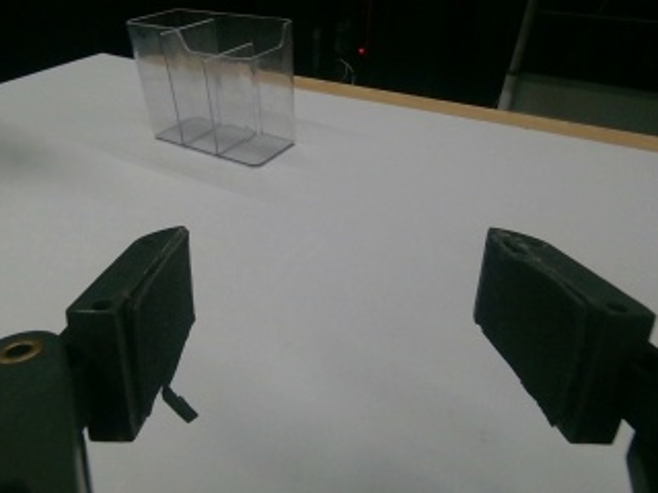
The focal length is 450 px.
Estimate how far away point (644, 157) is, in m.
0.35
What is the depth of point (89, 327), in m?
0.07
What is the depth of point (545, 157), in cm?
35.7
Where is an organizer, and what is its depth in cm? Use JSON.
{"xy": [214, 58], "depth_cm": 31.6}
